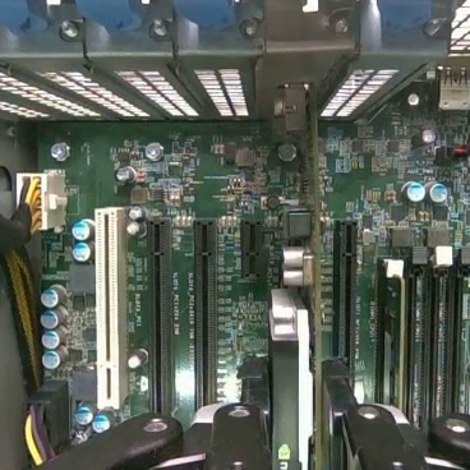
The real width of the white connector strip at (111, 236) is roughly 0.013m.
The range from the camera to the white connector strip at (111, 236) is 0.212m.
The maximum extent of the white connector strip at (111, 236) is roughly 0.085m.
